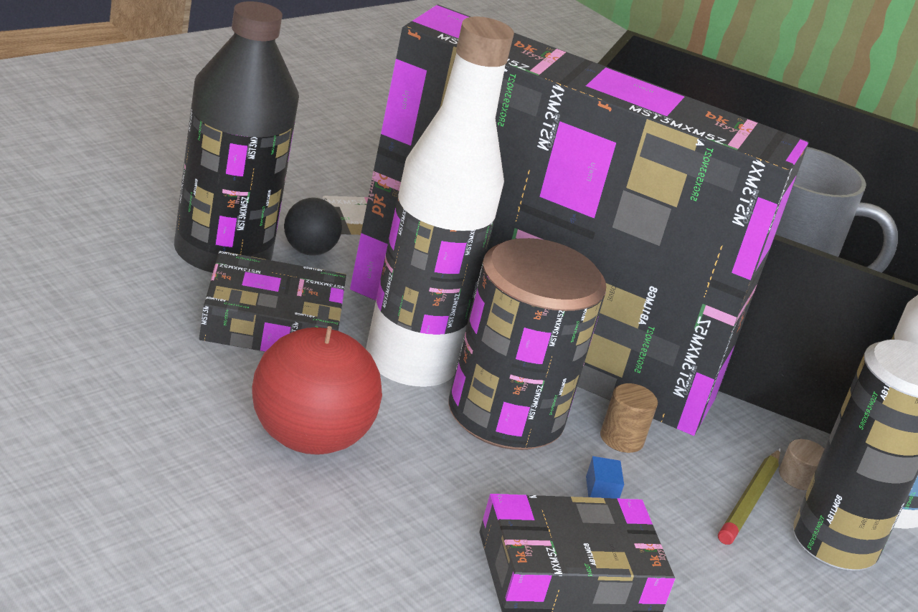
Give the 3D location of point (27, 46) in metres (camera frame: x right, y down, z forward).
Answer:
(-0.580, -0.349, 2.116)

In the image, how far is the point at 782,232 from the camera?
113.0 cm

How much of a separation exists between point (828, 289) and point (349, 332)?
0.306m

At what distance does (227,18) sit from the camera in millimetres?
2905

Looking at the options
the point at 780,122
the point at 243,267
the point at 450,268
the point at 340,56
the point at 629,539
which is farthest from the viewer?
the point at 340,56

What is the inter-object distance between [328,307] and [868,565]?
36.1 cm

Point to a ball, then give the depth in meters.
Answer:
(313, 226), 1.064 meters

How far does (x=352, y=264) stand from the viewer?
109.1 cm

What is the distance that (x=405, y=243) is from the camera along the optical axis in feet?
3.082

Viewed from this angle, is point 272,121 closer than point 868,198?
Yes

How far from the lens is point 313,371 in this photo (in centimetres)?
86.8

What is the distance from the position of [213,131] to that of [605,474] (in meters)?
0.327

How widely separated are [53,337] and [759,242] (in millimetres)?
426

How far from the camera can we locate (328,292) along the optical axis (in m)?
1.004

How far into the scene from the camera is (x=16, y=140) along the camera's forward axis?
113.9 cm

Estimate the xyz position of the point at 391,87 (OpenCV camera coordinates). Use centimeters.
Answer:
(-4.2, -13.6, 98.2)

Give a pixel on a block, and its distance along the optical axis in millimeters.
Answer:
[604, 478], 919 millimeters

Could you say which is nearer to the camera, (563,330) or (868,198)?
(563,330)

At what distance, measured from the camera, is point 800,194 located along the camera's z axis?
1.112 meters
